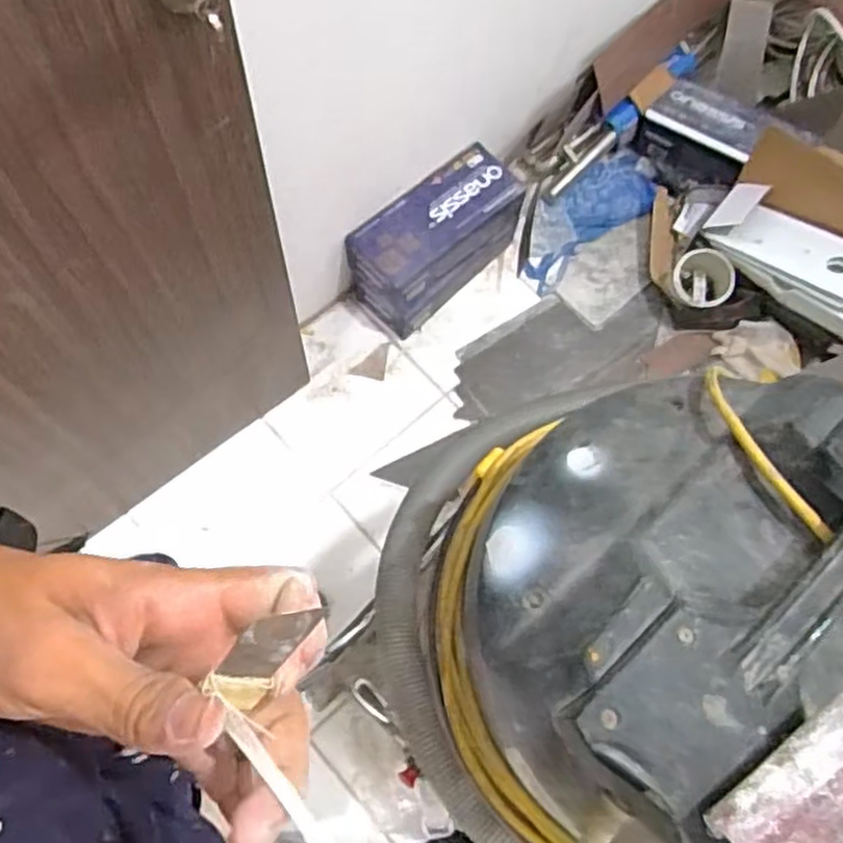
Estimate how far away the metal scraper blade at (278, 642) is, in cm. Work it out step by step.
Edge pixels: (214, 673), (327, 610)
True size ≈ 3.6 cm
Size in pixels = √((327 − 214)² + (673 − 610)²) = 129 px
Focal length ≈ 760 px
Depth = focal length × true size / size in pixels = 760 × 3.6 / 129 = 21.2 cm
